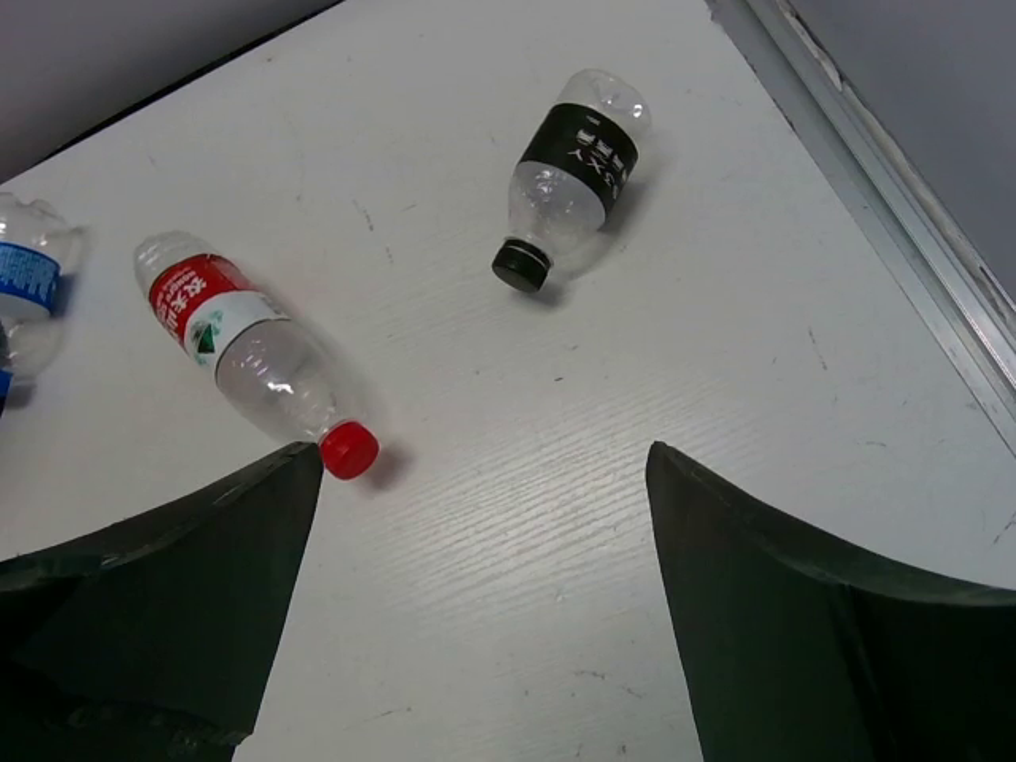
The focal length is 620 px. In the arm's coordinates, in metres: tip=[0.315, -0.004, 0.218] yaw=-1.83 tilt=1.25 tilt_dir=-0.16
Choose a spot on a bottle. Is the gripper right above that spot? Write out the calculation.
Bottle: pixel (573, 170)
Going straight down, the gripper lands at: (605, 547)
Gap right in the picture ≈ -0.001 m
Gap up in the picture ≈ 0.198 m
Picture right, in the arm's axes = (cos(yaw), sin(yaw)) = (cos(-1.83), sin(-1.83)) = (-0.256, -0.967)
Picture up, in the arm's axes = (-sin(yaw), cos(yaw)) = (0.967, -0.256)
Move = gap right · picture right + gap up · picture up = -0.001 · (-0.256, -0.967) + 0.198 · (0.967, -0.256) = (0.192, -0.050) m
New position = tip + move = (0.315, -0.004) + (0.192, -0.050) = (0.507, -0.054) m
Length of the move = √(0.192² + (-0.050)²) = 0.198 m
Lined up (within 0.02 m)? 0.198 ≥ 0.02, so no
